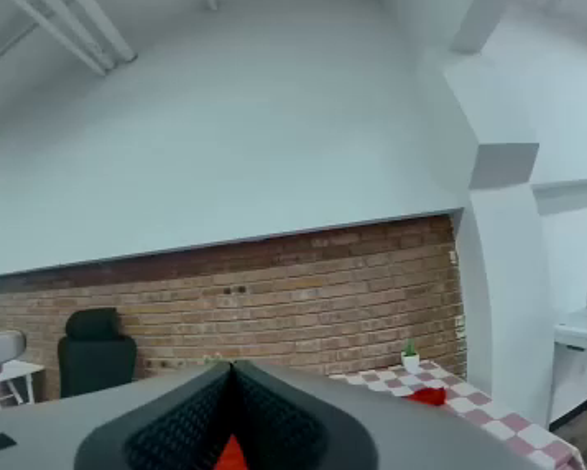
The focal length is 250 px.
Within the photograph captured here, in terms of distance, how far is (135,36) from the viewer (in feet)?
4.23

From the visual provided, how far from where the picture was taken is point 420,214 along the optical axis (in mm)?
1106

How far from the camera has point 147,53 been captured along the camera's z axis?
4.117ft

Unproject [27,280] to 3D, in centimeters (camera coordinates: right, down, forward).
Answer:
(-185.1, 32.0, 110.8)

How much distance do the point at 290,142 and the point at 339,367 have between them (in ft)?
3.51

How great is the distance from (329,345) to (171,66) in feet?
5.88

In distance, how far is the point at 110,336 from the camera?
0.98m

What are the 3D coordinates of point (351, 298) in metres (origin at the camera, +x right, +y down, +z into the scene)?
(0.272, 0.291, 1.147)

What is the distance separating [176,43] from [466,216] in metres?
1.92

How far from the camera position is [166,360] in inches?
42.03

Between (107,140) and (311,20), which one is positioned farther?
(311,20)

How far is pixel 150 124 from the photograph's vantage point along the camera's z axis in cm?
115.2

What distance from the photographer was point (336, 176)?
1.10 metres

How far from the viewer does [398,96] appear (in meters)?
1.19

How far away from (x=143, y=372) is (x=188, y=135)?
1.29m

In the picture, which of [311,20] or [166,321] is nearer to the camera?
[166,321]

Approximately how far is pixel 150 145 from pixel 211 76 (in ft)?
1.72

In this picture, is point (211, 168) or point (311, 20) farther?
point (311, 20)

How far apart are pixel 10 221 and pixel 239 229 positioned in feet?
5.64

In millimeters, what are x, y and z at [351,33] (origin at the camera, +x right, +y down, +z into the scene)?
(391, -1179, 1266)

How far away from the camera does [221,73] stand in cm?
120.8
